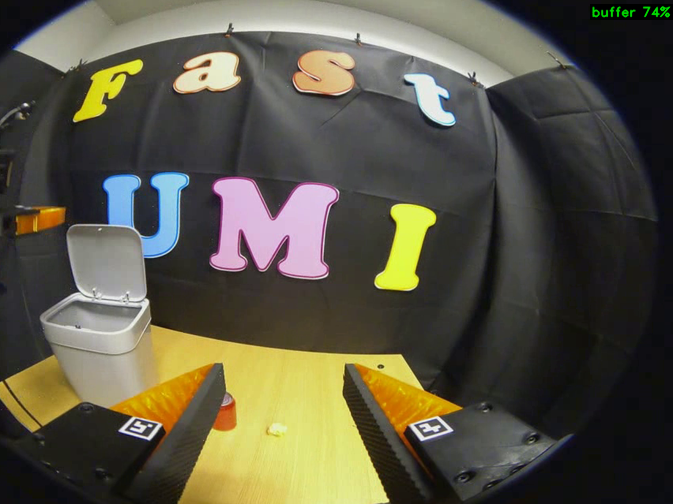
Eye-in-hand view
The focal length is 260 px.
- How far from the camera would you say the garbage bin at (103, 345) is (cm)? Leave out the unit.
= 20.4
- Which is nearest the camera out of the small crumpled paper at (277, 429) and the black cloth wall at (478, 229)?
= small crumpled paper
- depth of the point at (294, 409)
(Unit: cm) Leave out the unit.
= 38.2
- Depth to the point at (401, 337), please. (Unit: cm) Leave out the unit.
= 61.5
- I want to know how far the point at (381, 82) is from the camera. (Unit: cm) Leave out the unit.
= 42.6
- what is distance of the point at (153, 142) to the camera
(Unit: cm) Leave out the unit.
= 37.7
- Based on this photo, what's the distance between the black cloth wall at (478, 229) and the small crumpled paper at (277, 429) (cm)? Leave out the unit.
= 64.4
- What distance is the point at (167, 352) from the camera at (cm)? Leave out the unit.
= 43.2
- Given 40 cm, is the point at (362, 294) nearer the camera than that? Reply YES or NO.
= NO
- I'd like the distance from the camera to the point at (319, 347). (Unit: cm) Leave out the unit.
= 58.6
